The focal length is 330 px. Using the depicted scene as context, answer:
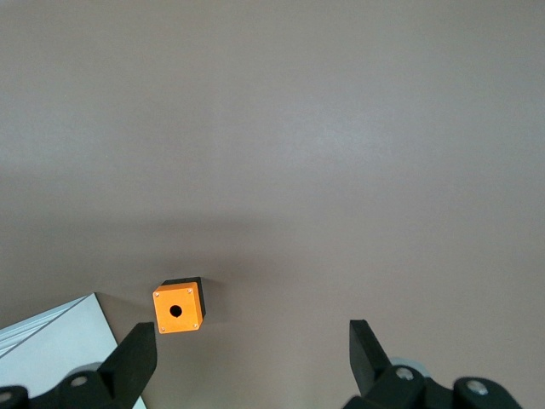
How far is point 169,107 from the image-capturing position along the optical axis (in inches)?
23.58

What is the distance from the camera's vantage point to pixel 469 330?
2.114 ft

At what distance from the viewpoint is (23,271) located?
63.3cm

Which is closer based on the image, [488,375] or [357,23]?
[357,23]

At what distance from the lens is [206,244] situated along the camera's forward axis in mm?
628

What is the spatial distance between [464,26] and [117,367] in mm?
716

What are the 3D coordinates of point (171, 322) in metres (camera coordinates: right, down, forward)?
(-0.182, 0.207, 0.581)

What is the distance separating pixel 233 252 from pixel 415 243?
13.68 inches

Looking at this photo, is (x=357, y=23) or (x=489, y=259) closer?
(x=357, y=23)

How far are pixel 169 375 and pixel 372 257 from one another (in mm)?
468

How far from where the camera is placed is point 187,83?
0.594 m

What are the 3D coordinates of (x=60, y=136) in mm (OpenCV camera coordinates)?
(-396, -128, 606)

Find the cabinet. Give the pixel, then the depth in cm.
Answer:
(51, 336), 49.5 cm

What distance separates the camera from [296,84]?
59.4cm

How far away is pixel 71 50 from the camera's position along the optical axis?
589 millimetres

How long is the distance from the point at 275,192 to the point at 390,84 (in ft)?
0.938

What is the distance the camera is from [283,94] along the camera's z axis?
23.44 inches

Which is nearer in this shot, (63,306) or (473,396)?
(473,396)
